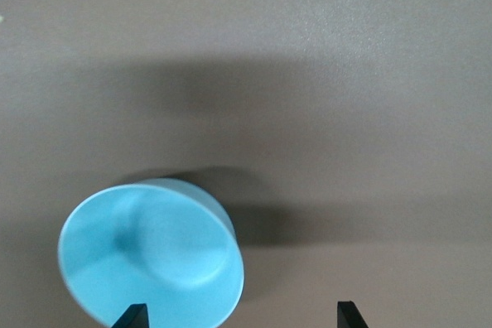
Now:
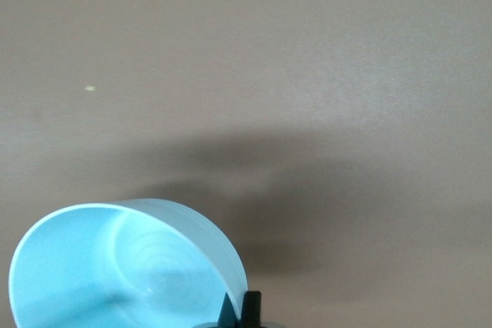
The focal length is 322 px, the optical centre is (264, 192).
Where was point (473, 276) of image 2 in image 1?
[430, 272]
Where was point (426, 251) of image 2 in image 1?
[388, 245]
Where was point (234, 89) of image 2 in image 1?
[194, 45]
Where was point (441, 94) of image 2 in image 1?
[433, 78]
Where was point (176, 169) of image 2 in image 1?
[121, 133]
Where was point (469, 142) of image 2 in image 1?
[452, 136]
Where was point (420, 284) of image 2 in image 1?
[377, 276]
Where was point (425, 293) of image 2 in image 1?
[381, 285]
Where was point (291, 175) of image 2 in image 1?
[254, 153]
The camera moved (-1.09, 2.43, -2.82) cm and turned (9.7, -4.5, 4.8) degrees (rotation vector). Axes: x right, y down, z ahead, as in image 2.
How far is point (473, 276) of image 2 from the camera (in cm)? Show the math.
In image 1: (430, 272)
Lens distortion: small
With the camera's turn undone = (430, 272) rotated by (-9.7, 4.5, -4.8) degrees = (484, 321)
Parallax in y = 321 - 276 = 45 px
Pixels from centre = 321 - 192 = 129 px
Depth = (focal length × move down - pixels from centre × move ahead) / parallax = (322 × 2.43 - 129 × (-2.82)) / 45 = (782.46 - (-363.78)) / 45 = 1146.24 / 45 = 25.5 cm
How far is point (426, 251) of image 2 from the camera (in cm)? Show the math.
In image 1: (388, 245)
Lens distortion: small
With the camera's turn undone = (388, 245) rotated by (-9.7, 4.5, -4.8) degrees = (431, 293)
Parallax in y = 293 - 251 = 42 px
Pixels from centre = 293 - 192 = 101 px
Depth = (focal length × move down - pixels from centre × move ahead) / parallax = (322 × 2.43 - 101 × (-2.82)) / 42 = (782.46 - (-284.82)) / 42 = 1067.28 / 42 = 25.4 cm
